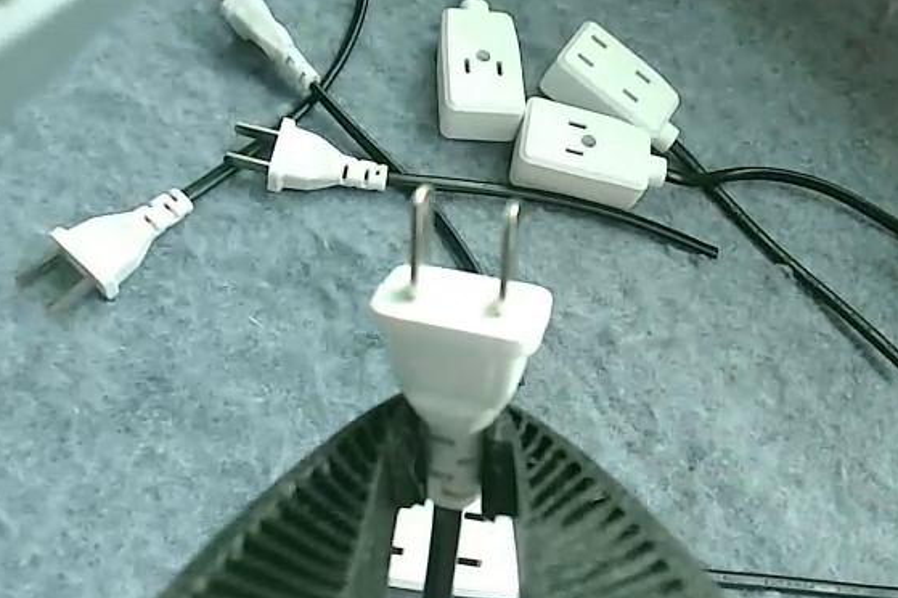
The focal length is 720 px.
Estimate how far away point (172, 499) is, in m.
0.201
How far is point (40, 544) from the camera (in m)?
0.189
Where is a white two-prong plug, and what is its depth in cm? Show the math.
Pixel: (465, 331)
Edge pixels: (374, 312), (522, 372)
Size in the image = sqrt((522 - 374)^2 + (372 - 312)^2) = 160 px
Physical size ≈ 2.2 cm
Distance = focal length * physical size / size in the image = 720 * 2.2 / 160 = 9.9 cm
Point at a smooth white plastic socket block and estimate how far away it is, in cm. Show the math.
Pixel: (574, 151)
Edge pixels: (518, 138), (664, 175)
Size in the image = sqrt((664 - 518)^2 + (175 - 138)^2) = 151 px
Physical size ≈ 5.6 cm
Distance = focal length * physical size / size in the image = 720 * 5.6 / 151 = 26.7 cm
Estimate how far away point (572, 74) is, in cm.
27.0
